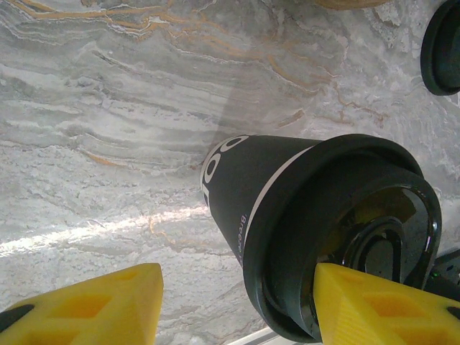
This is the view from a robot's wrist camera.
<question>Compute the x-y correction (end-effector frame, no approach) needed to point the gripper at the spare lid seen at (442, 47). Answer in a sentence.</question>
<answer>For the TCP to aim directly at the spare lid seen at (442, 47), the required in-plane correction is 19 centimeters right and 7 centimeters up.</answer>
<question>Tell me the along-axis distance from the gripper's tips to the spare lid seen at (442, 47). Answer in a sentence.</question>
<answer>The gripper's remaining advance to be level with the spare lid seen at (442, 47) is 21 centimeters.</answer>
